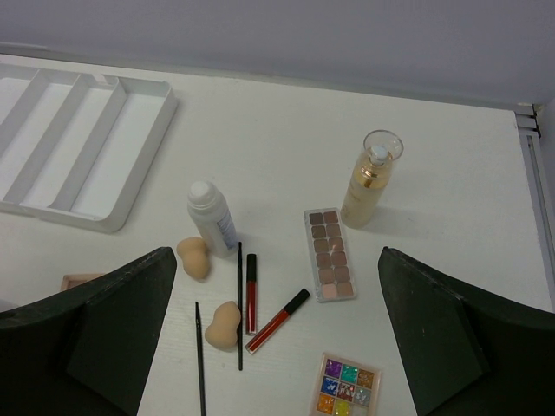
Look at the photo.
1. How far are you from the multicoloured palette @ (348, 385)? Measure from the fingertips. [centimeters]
31.1 centimeters
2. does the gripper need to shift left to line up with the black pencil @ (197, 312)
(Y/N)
Y
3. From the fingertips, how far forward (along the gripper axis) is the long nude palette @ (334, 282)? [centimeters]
13.7 centimeters
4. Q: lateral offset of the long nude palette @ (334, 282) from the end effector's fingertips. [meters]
0.077 meters right
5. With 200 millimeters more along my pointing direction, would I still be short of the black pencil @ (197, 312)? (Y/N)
N
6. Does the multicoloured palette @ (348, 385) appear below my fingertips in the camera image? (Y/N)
Y
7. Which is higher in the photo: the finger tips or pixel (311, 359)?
the finger tips
